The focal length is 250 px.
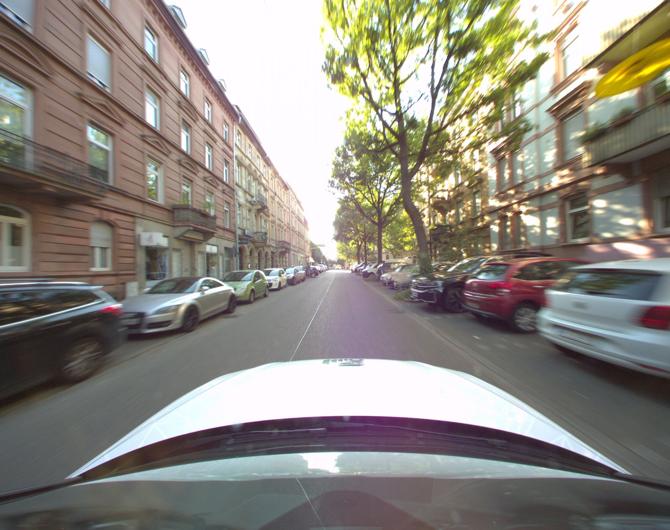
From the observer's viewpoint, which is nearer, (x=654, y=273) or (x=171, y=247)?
(x=654, y=273)

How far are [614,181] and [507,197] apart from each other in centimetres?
594

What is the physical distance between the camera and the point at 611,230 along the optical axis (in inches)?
388

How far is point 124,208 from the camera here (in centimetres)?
1099

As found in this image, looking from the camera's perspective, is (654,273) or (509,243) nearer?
(654,273)

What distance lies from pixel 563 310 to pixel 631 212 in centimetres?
969

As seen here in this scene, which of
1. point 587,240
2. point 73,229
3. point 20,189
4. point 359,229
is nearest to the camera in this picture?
point 20,189

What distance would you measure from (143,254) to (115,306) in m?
9.34

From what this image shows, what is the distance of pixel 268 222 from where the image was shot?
1316 inches

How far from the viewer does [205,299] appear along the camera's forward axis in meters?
7.15

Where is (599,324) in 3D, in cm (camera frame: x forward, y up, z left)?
(303, -73, -314)

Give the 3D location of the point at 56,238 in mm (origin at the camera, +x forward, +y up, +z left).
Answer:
(8255, 799, 9327)

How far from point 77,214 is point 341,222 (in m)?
29.1

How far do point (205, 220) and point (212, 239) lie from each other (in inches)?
109

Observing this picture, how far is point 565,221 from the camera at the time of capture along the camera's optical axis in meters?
11.9

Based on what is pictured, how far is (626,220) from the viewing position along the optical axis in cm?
930

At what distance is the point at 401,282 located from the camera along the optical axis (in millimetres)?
12518

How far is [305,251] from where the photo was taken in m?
68.1

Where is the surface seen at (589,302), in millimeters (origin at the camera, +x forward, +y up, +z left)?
(3143, -480, -3129)

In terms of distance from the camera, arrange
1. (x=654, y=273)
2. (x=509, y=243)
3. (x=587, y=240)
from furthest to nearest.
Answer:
(x=509, y=243), (x=587, y=240), (x=654, y=273)

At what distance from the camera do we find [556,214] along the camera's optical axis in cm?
1227

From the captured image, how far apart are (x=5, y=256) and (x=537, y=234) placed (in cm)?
2102
